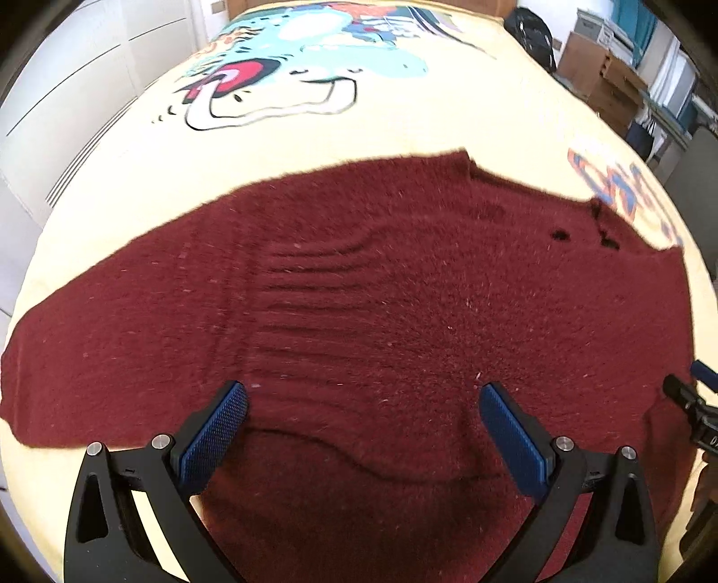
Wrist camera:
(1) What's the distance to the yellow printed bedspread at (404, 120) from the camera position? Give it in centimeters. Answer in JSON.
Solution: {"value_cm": 25.6}
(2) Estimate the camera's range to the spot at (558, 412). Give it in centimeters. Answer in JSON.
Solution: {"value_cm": 12.9}
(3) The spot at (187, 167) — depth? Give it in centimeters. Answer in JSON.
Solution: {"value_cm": 22.7}
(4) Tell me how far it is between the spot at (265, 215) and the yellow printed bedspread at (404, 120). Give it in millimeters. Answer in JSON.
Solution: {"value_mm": 201}
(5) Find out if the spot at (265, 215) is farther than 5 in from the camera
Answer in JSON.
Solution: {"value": true}
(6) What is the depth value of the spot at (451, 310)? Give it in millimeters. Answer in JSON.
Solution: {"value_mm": 154}
